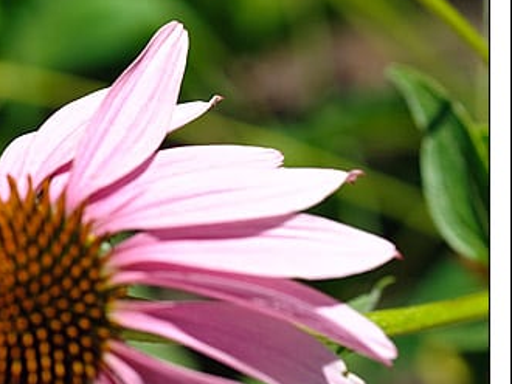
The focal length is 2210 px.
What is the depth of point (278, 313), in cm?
30.0
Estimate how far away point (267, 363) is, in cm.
30.3
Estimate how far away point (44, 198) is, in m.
0.333
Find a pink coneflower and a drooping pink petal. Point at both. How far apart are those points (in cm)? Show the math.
Pink coneflower: at (83, 372), depth ≈ 31.7 cm
Drooping pink petal: at (267, 248), depth ≈ 30.6 cm
Gap across the image ≈ 3.2 cm
Depth gap = 31.7 - 30.6 = 1.1 cm
Straight-line distance = √(gap across the image² + depth gap²) = √(3.2² + 1.1²) = 3.4 cm
